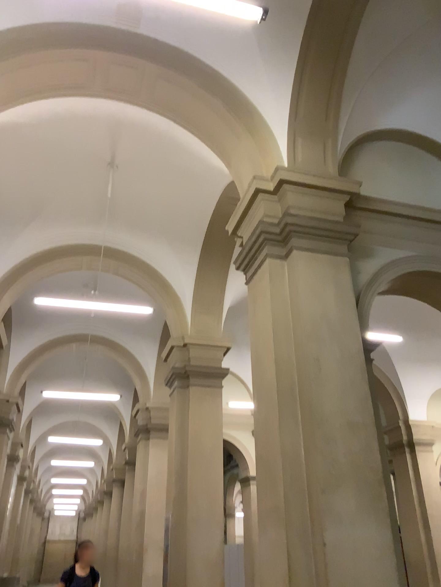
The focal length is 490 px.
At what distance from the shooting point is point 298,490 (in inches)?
140

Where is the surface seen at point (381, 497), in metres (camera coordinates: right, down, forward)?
(1.14, 1.46, 3.49)

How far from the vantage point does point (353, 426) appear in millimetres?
3668

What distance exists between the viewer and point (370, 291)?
4.59 metres

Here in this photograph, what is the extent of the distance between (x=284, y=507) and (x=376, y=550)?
661mm

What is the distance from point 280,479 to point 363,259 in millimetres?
2222

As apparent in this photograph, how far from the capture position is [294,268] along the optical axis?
4.22m

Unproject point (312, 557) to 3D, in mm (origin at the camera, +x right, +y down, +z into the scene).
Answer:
(616, 1800, 3330)

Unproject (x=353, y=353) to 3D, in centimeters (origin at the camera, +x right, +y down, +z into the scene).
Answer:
(108, 50, 402)

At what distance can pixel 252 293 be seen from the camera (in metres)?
4.56

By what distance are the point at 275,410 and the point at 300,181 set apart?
216cm

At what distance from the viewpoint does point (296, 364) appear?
3891 mm

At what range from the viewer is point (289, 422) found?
12.3 feet

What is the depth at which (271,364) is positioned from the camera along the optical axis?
13.3 feet

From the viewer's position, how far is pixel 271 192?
4.62 m

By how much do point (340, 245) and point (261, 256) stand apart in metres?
0.72
